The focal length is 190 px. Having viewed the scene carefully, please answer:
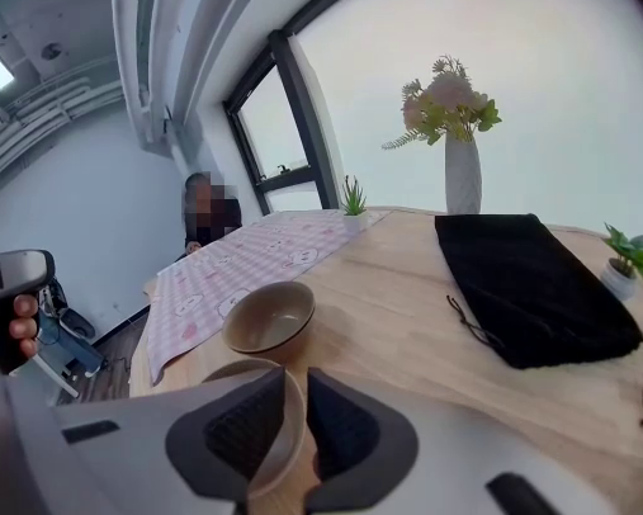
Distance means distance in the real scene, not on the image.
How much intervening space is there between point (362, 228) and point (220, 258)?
0.491m

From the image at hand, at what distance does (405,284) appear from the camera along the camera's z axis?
0.275m

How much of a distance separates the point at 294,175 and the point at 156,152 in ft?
6.717

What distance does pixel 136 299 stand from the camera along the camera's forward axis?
1.896 m

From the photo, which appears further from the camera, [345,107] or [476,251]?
[345,107]

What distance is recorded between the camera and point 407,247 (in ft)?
1.207

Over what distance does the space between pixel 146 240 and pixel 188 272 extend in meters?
2.214

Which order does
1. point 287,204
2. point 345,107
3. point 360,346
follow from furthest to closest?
point 287,204
point 345,107
point 360,346

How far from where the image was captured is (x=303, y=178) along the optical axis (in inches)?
52.51

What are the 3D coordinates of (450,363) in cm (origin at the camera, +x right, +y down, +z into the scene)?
(12.8, 9.9, 15.4)

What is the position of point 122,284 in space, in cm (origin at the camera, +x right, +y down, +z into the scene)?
(-263.2, 31.4, 175.0)

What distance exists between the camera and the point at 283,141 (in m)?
1.325

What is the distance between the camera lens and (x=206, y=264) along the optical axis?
615mm

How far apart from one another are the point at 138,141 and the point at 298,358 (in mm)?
3028

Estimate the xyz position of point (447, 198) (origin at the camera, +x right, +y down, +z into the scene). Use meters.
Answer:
(0.274, -0.130, 0.380)

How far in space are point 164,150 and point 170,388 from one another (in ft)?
9.522

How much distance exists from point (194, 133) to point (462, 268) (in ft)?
7.828

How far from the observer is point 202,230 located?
4.397 ft

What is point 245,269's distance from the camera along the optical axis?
47.3cm

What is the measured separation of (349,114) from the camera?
2.948 feet

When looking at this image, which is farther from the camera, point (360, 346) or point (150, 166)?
point (150, 166)

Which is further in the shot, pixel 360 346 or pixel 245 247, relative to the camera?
pixel 245 247

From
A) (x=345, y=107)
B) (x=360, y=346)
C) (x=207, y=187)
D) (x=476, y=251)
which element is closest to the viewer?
(x=360, y=346)
